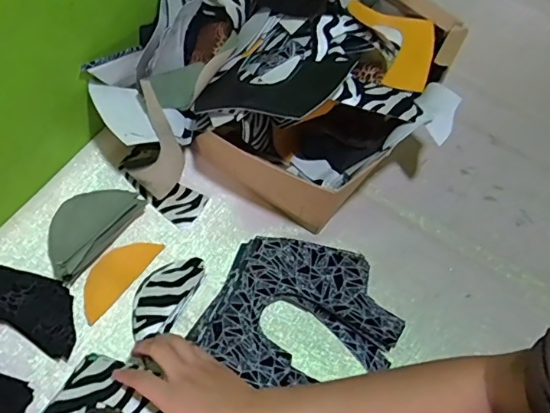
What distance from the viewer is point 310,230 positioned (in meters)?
0.627

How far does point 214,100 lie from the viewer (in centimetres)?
56.2

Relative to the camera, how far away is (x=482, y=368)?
41.9 cm

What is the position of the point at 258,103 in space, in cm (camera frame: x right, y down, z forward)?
(-1.8, -10.7, 52.4)

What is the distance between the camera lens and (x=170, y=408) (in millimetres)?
454

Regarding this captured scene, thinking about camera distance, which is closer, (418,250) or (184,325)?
(184,325)

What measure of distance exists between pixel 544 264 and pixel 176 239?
436 mm

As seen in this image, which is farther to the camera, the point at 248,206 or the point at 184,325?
the point at 248,206

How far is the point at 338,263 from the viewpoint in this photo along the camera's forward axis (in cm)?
58.6

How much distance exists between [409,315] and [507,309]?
112 mm

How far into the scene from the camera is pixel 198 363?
1.579ft

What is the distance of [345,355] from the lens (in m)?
0.574

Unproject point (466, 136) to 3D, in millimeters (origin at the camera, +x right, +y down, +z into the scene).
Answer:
(258, -97, 719)

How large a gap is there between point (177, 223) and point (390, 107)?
0.279m

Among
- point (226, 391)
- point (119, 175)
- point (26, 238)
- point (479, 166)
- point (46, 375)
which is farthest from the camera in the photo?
point (479, 166)

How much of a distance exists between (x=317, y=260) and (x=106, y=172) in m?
0.281

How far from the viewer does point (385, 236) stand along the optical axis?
644 millimetres

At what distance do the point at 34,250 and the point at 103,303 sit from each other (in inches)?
4.07

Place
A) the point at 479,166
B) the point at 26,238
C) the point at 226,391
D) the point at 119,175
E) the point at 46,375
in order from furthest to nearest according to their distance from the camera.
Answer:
the point at 479,166 → the point at 119,175 → the point at 26,238 → the point at 46,375 → the point at 226,391

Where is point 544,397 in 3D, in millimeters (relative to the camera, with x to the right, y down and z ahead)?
(167, 119, 346)

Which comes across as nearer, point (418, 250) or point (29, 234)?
point (29, 234)

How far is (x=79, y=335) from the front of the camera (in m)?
0.536

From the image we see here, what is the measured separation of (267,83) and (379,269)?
0.259m
